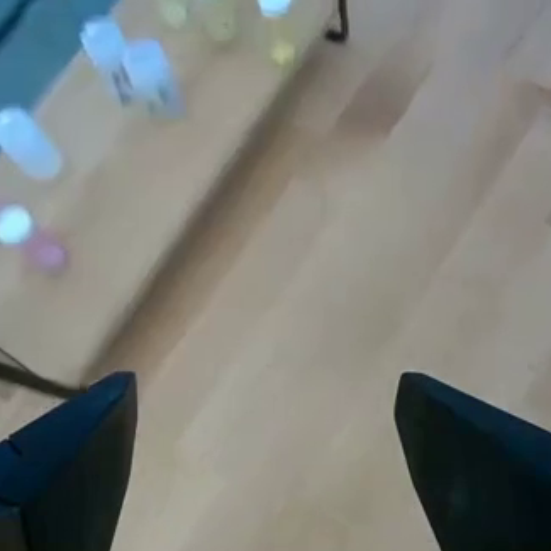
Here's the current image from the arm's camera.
I need to know which of the small whitish medicine bottle seen at [24, 141] and the white-topped bottle seen at [19, 234] is closer to the gripper fingertips. Tell me briefly.

The nearer one: the white-topped bottle.

Aligning with the white bottle seen at [148, 68]. Lateral correction? Vertical correction? Tell me briefly.

About 0.063m to the left and 0.086m up.

Find the distance between the white bottle seen at [148, 68] and the camera. Tell me briefly.

Around 0.415m.

